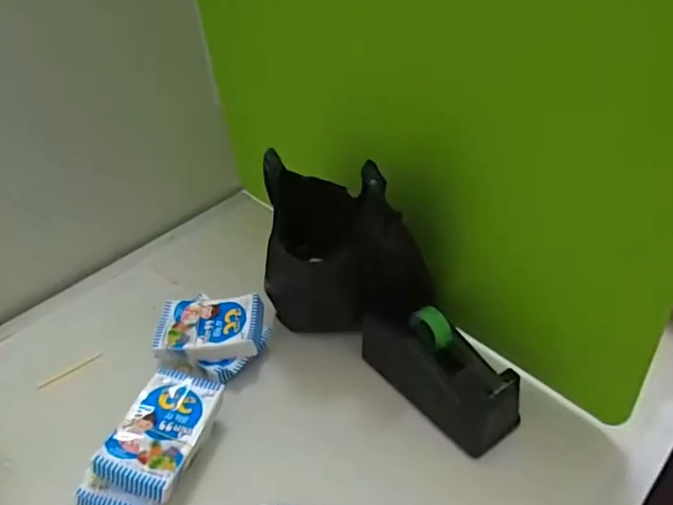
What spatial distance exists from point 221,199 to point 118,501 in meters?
0.450

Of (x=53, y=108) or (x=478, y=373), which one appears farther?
(x=53, y=108)

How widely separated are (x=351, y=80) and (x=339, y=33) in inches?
2.69

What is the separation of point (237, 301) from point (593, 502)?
1.201 feet

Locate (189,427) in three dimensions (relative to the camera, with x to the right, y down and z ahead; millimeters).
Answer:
(-128, 152, 462)

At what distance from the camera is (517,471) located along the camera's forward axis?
1.536ft

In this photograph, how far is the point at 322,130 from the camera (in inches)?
33.11

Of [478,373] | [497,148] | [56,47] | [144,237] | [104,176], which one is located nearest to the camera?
[478,373]

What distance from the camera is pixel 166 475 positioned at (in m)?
0.423

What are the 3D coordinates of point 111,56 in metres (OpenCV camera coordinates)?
(-0.266, -0.231, 0.622)

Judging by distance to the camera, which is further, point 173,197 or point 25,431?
point 173,197

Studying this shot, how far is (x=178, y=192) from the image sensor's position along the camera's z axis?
739mm

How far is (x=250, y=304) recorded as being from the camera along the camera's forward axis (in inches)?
22.64

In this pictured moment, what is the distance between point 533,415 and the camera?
50.2 centimetres

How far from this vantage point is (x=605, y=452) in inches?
18.48

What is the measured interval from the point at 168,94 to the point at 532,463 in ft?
1.926

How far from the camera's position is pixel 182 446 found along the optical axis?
0.445 m

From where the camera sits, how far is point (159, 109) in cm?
68.9

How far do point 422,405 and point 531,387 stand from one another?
0.104 m

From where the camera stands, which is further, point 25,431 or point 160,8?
point 160,8

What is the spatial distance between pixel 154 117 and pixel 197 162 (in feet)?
0.286

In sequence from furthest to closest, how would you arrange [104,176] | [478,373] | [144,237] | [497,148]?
1. [497,148]
2. [144,237]
3. [104,176]
4. [478,373]

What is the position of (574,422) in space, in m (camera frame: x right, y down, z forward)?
(0.206, 0.148, 0.491)
